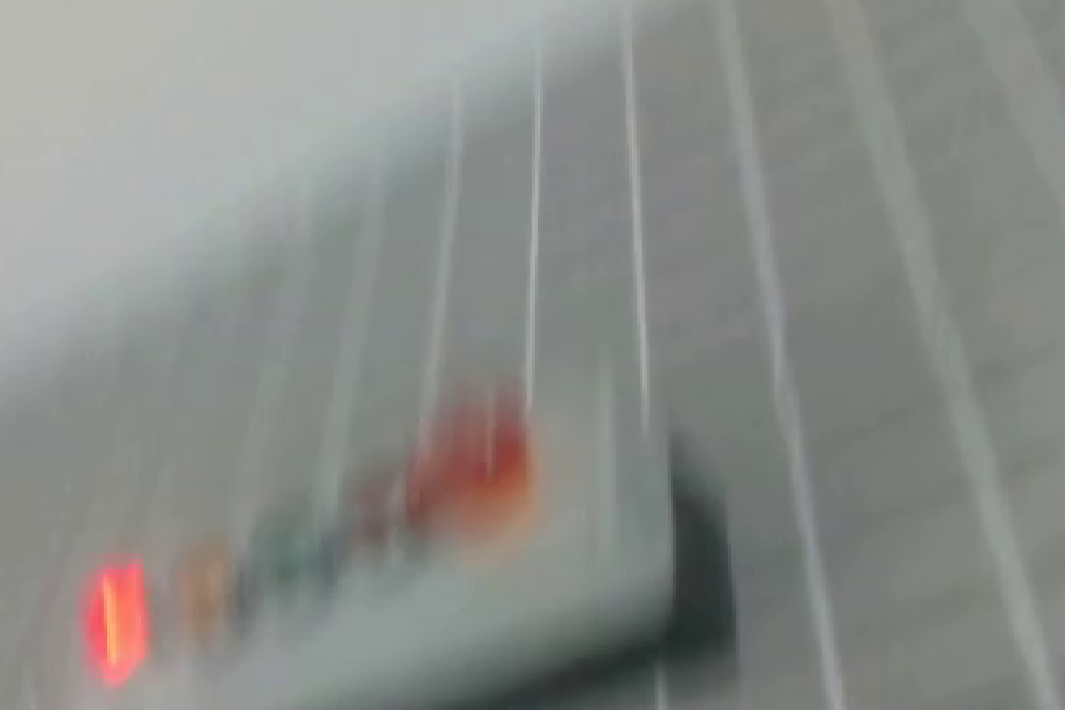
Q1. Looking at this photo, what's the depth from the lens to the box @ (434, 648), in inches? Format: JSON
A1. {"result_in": 17.2}

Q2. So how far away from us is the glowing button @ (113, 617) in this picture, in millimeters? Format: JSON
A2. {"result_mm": 487}

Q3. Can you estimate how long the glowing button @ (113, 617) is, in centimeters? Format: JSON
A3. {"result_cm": 4.1}

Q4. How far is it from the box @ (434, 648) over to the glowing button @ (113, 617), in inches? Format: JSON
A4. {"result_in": 4.3}

